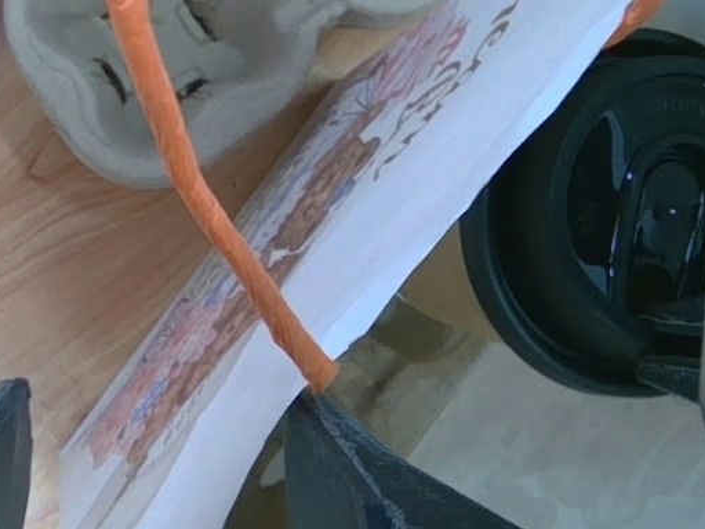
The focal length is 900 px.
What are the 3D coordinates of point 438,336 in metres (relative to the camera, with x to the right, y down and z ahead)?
(0.034, 0.031, 0.398)

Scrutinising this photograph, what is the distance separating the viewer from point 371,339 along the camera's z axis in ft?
1.289

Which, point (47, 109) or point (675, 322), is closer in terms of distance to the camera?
point (675, 322)

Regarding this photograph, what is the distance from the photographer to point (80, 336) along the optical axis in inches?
15.02

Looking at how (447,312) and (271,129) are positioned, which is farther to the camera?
(271,129)

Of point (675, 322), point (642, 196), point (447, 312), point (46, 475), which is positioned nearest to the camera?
point (675, 322)

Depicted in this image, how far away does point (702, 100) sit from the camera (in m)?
0.231

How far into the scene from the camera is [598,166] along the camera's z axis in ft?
0.729

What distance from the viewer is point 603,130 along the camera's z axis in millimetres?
222

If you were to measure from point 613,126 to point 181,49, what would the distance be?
209mm

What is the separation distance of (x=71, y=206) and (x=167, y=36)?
0.084 meters

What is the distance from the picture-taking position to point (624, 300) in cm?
22.4

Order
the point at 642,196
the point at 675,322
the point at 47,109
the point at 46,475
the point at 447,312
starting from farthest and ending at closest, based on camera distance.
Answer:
the point at 46,475 > the point at 47,109 > the point at 447,312 > the point at 642,196 > the point at 675,322

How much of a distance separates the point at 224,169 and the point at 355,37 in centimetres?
8.5

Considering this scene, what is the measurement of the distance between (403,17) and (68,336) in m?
0.192

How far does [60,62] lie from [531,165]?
0.617ft

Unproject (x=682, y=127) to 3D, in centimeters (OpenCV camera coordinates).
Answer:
(7.4, -3.1, 22.9)

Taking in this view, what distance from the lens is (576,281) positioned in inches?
8.50

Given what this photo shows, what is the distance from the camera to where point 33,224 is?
0.376 metres

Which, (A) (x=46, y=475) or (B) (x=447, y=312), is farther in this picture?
(A) (x=46, y=475)

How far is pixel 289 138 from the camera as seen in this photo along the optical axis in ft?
1.324

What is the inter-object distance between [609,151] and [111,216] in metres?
0.231

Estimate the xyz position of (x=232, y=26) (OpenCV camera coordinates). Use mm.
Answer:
(-50, -97, 369)
